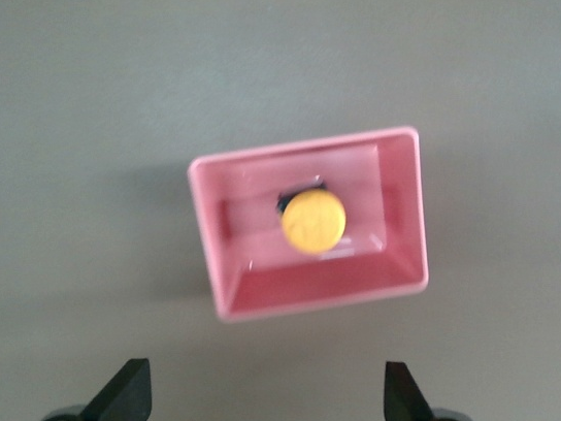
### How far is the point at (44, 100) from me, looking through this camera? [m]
About 0.304 m.

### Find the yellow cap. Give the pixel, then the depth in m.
(311, 220), 0.241 m

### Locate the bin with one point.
(398, 265)

